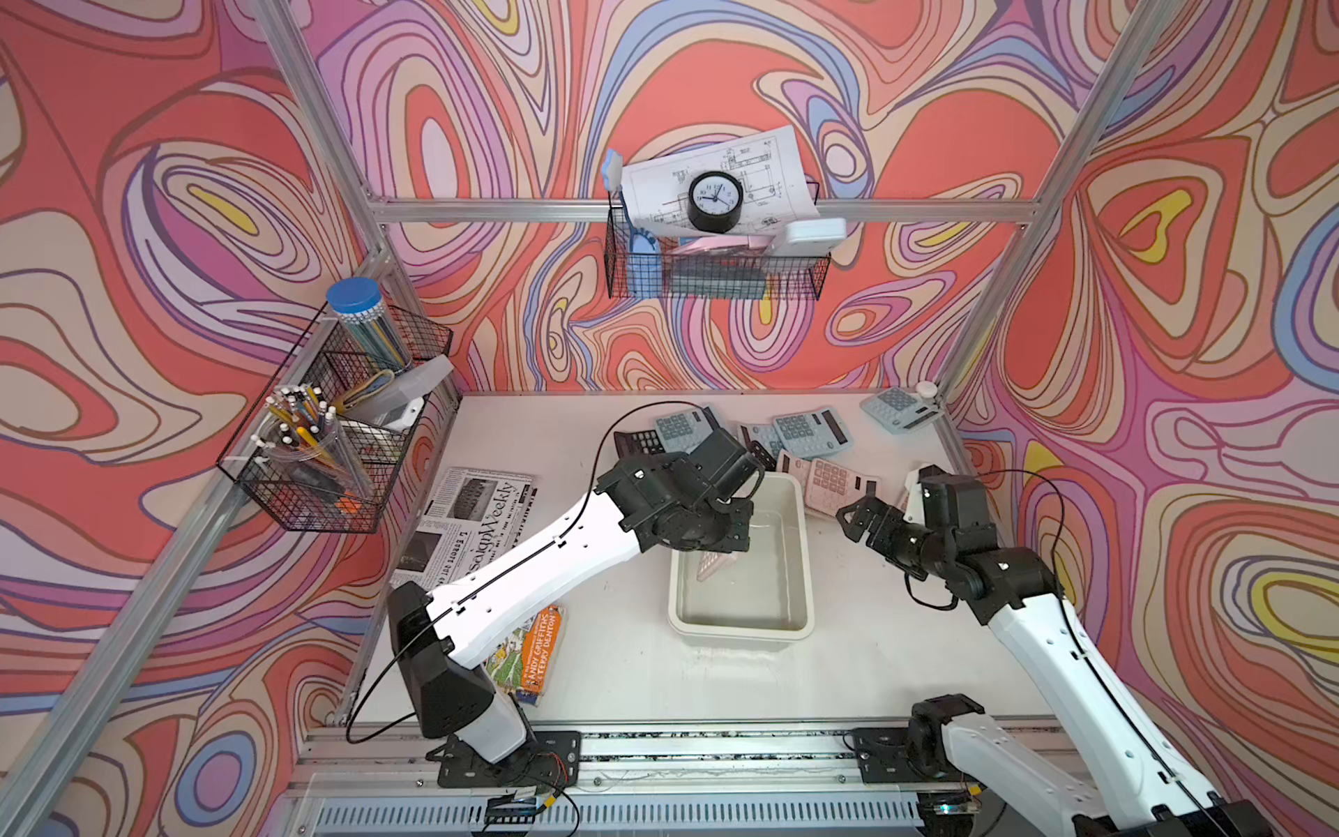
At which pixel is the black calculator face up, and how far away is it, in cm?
(636, 444), 109.9 cm
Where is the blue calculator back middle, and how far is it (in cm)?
(814, 434), 111.0 cm
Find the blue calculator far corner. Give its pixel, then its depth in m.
(897, 410), 1.167 m
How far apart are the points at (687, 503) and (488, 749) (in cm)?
40.1
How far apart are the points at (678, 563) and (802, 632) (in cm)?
20.5
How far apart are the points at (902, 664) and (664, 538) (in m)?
0.587
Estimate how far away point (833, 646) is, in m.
0.857
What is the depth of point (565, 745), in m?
0.756
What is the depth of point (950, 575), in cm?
55.4
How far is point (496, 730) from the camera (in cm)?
57.6
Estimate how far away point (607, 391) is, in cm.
126.3
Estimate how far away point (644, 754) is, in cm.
76.5
